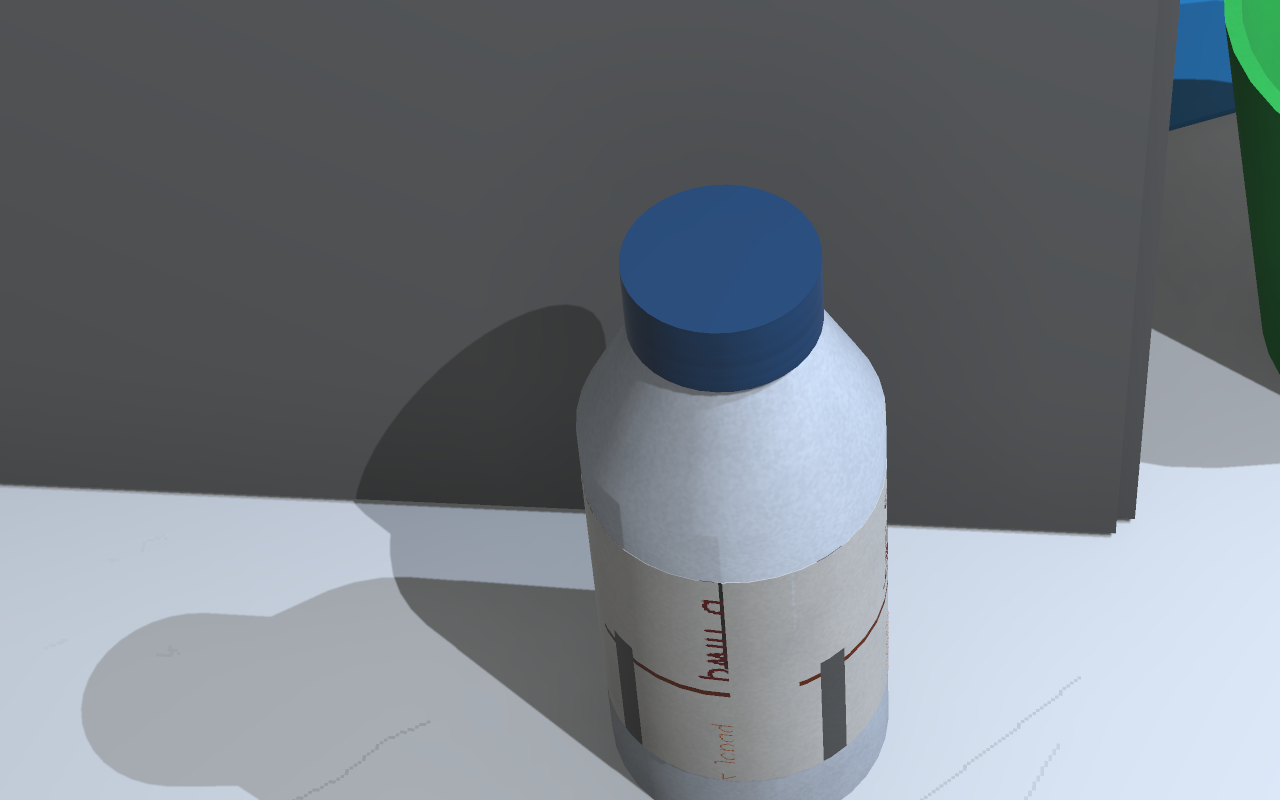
Looking at the bottle at (737, 510) and pixel (408, 374), the camera sits closer to the bottle at (737, 510).
From where the picture was taken, pixel (125, 664) is about 57cm away.
Pixel (231, 117) lies at roughly 52cm from the camera.
The Euclidean distance from the bottle at (737, 510) to pixel (497, 181) measures 8cm.
